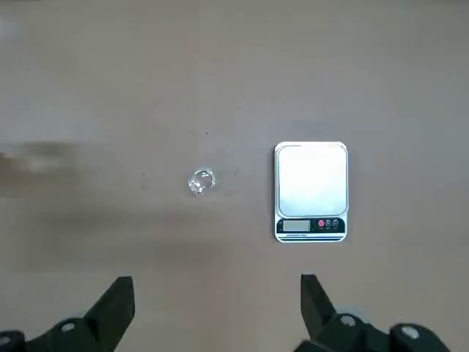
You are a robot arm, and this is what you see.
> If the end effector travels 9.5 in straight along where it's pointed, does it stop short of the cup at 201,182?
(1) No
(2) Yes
2
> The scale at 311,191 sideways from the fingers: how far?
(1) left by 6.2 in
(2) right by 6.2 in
2
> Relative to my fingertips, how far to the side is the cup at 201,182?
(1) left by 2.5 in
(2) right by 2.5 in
1
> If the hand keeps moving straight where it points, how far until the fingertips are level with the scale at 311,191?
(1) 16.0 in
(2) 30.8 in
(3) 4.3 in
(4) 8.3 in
1
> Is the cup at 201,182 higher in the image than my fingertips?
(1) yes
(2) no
1
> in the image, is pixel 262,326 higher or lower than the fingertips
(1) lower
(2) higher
1
